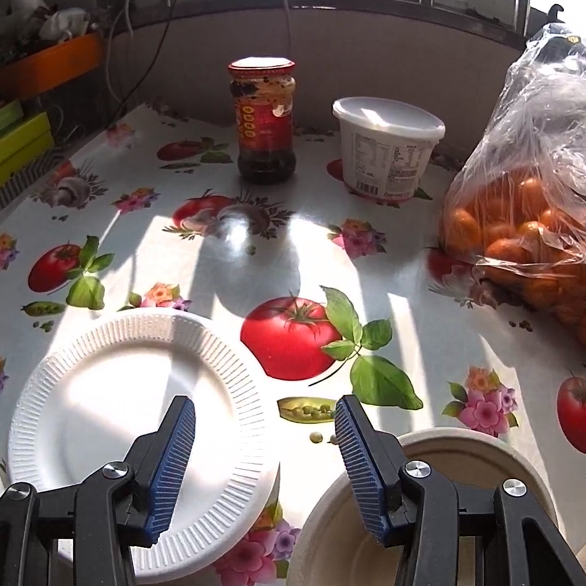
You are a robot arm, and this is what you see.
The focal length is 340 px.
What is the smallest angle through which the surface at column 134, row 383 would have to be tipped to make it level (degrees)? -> 4
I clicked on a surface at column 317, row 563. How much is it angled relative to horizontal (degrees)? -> 58
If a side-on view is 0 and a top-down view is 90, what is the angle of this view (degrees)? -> 48
